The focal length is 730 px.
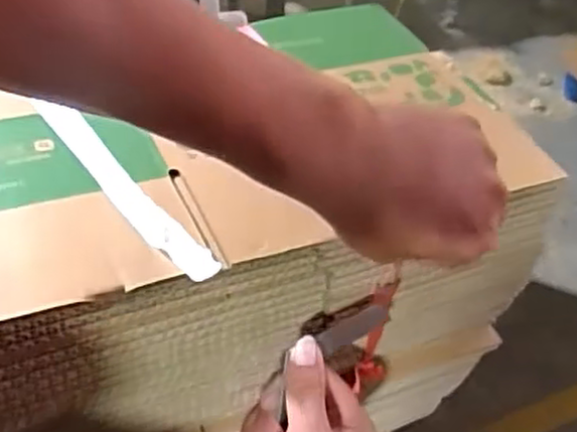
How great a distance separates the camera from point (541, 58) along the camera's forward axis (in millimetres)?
2504

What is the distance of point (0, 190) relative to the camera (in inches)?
17.82

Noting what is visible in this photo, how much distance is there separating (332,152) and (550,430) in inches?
54.21

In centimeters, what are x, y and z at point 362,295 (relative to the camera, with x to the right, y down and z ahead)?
(4.8, 5.2, 47.6)

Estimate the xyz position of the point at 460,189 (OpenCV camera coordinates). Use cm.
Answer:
(8.5, -1.3, 35.7)

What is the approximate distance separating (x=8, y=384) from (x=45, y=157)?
154mm

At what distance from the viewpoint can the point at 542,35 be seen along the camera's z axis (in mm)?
2694

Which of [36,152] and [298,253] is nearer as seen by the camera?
[298,253]

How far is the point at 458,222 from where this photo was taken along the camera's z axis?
36.1cm

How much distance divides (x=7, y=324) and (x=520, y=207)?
32.9 centimetres

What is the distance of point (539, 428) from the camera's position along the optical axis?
1.505 metres

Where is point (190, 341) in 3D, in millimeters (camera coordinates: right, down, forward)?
(-57, 75, 432)

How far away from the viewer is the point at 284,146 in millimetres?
326

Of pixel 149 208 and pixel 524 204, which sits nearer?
pixel 149 208

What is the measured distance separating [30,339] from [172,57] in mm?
178

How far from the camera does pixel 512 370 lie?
159.0 cm

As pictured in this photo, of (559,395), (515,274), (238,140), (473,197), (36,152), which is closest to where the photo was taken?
(238,140)

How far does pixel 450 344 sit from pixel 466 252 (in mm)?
216

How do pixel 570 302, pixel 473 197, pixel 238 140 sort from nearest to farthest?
1. pixel 238 140
2. pixel 473 197
3. pixel 570 302

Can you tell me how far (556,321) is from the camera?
5.631 feet

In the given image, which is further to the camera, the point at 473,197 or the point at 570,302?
the point at 570,302

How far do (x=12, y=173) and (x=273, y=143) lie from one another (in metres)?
0.216

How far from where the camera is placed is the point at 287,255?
0.428 metres
